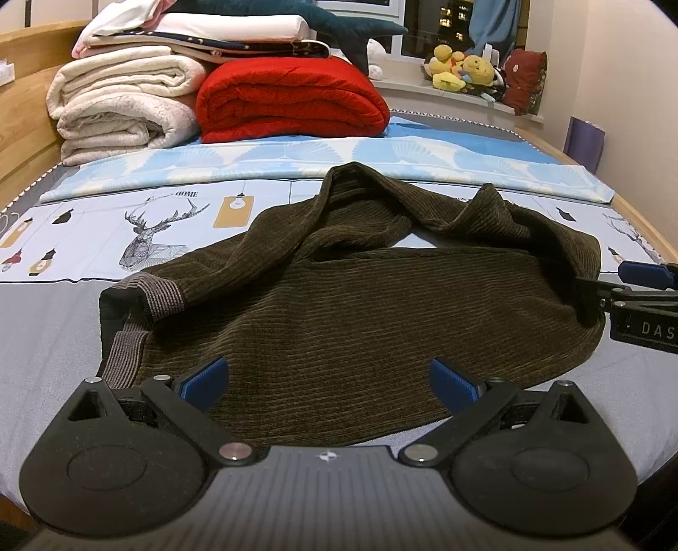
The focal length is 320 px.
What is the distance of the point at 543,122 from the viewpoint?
123.6cm

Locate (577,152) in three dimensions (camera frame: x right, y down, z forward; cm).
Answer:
(119.4, -62.9, 107.3)

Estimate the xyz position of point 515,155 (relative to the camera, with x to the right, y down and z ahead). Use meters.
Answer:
(0.693, -0.476, 0.965)

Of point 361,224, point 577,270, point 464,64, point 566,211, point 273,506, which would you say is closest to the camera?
point 273,506

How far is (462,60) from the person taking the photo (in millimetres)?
1212

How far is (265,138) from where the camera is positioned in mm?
856

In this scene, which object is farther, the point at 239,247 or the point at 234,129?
the point at 234,129

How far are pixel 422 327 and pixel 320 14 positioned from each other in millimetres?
1050

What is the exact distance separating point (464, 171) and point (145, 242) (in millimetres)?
765

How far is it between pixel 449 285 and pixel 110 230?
1.967 feet

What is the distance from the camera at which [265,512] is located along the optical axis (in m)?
0.04

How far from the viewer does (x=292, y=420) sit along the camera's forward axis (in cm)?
25.6

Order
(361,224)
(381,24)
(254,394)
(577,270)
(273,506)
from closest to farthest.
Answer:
(273,506), (254,394), (577,270), (361,224), (381,24)

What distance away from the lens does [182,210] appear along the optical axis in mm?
547

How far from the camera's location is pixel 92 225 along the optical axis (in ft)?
1.67

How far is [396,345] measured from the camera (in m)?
0.33

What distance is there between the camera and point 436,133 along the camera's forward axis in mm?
1019

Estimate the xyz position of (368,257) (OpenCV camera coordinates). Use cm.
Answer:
(5.3, -3.4, 43.6)

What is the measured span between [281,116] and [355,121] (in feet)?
0.72

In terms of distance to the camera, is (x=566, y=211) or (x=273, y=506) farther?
(x=566, y=211)

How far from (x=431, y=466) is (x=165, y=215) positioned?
603 mm

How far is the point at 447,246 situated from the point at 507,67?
1558mm

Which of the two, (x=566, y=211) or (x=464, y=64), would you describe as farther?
(x=464, y=64)
